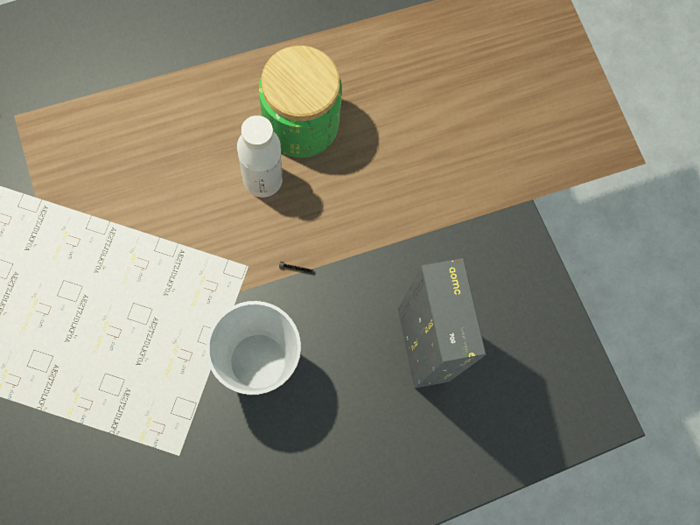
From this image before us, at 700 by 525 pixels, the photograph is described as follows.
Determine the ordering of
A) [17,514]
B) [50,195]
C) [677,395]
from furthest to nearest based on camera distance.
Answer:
[677,395] > [50,195] > [17,514]

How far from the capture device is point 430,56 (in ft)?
3.221

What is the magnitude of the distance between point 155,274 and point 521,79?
47.8 cm

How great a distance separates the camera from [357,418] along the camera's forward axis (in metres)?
0.866

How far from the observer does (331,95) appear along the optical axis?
0.843 meters

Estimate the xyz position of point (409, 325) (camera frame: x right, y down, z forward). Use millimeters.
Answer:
(60, 64, 837)

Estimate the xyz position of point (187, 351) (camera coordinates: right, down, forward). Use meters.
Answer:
(-0.170, 0.093, 0.873)

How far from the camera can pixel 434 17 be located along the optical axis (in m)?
0.996

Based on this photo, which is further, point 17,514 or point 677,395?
point 677,395

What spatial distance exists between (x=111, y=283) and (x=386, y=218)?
30.6cm

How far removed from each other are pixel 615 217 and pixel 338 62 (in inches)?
39.79

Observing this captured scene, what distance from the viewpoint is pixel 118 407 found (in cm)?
85.4

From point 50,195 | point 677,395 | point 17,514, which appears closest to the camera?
point 17,514

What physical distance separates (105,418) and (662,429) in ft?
3.986

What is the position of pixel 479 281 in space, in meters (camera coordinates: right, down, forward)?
(0.143, 0.021, 0.913)

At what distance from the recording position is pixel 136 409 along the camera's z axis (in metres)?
0.855

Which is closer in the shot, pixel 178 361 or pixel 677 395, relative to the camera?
pixel 178 361

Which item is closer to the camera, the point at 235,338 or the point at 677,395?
the point at 235,338

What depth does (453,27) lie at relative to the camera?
3.261 ft

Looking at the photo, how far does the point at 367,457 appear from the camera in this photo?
85.6 cm

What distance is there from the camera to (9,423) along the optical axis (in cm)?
84.4

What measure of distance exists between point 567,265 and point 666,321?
233 millimetres

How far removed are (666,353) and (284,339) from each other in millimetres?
1133
